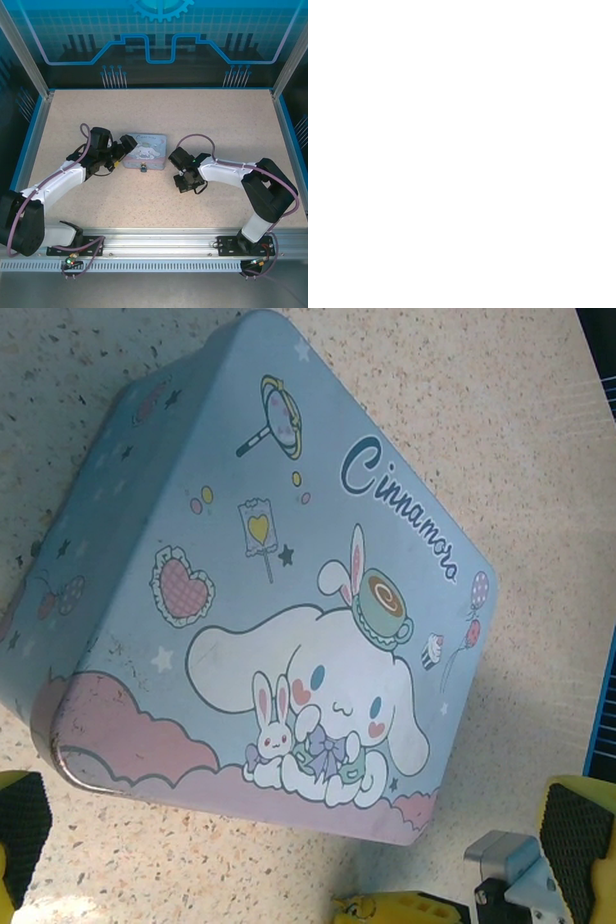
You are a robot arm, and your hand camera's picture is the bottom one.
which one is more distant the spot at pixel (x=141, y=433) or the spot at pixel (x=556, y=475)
The spot at pixel (x=556, y=475)
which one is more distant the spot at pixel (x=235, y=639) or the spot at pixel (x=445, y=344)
The spot at pixel (x=445, y=344)
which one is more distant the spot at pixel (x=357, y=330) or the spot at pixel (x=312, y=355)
The spot at pixel (x=357, y=330)
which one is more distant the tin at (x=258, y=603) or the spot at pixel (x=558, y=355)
The spot at pixel (x=558, y=355)
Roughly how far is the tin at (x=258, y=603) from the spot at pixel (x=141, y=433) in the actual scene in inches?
2.3 in
